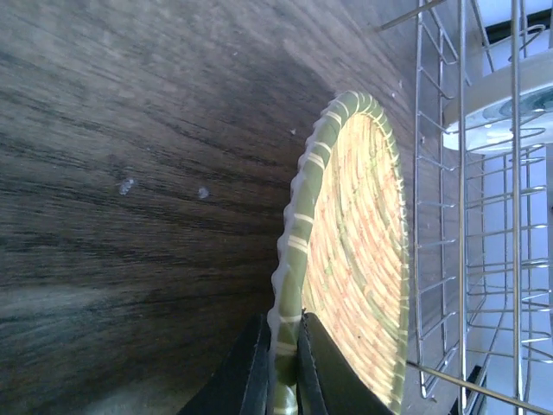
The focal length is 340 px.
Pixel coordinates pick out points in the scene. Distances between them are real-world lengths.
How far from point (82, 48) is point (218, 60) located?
4.5 centimetres

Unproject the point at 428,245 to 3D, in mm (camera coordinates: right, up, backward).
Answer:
(144, -35, -327)

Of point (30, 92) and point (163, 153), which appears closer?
point (30, 92)

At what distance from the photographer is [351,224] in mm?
163

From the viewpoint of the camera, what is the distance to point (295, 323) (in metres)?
0.083

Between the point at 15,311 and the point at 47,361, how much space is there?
0.53 inches

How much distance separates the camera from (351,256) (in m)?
0.163

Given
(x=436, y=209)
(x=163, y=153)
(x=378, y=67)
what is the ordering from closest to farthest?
(x=163, y=153) → (x=378, y=67) → (x=436, y=209)

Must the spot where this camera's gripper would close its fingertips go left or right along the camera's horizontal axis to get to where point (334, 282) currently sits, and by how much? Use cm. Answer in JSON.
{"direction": "right", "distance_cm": 2.4}

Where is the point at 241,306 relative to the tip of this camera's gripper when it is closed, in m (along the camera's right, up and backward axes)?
(-0.014, 0.000, -0.027)

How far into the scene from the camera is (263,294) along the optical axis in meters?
0.132

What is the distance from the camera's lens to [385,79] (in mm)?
247

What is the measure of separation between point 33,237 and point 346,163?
0.398ft

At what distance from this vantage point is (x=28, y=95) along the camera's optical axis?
0.071m

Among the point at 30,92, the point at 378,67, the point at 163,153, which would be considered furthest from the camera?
the point at 378,67

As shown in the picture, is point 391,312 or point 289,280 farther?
point 391,312

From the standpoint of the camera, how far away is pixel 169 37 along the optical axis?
100 mm

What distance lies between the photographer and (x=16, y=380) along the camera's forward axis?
69 mm

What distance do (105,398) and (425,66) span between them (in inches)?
14.61

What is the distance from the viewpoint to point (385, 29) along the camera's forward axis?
0.246 m

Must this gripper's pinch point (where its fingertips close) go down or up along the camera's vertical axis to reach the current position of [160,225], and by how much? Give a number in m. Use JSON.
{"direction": "up", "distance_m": 0.030}

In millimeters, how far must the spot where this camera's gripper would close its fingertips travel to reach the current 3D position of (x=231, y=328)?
29

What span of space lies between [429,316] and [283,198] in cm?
25.8

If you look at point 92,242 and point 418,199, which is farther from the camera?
point 418,199

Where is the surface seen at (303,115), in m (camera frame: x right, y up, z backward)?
(0.011, 0.044, -0.157)

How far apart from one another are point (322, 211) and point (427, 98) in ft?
0.865

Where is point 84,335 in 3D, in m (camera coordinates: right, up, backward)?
(-0.046, -0.029, -0.079)
